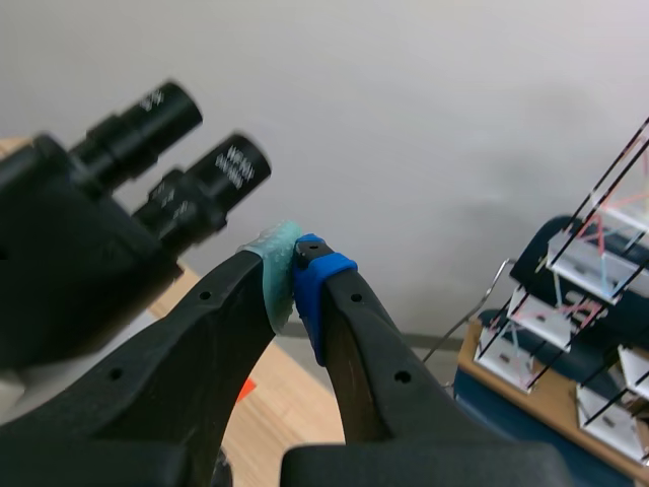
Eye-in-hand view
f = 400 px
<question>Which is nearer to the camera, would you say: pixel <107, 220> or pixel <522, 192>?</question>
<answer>pixel <107, 220></answer>
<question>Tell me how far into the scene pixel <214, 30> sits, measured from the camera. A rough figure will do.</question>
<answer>0.90m</answer>
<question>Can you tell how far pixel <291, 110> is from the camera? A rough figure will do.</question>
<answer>1.03m</answer>
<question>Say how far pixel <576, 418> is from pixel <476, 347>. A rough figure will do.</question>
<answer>0.29m</answer>
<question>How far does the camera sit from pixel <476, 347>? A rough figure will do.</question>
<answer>1.09m</answer>
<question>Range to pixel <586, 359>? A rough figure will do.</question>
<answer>1.11m</answer>
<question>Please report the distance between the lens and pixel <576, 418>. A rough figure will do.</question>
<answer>0.99m</answer>
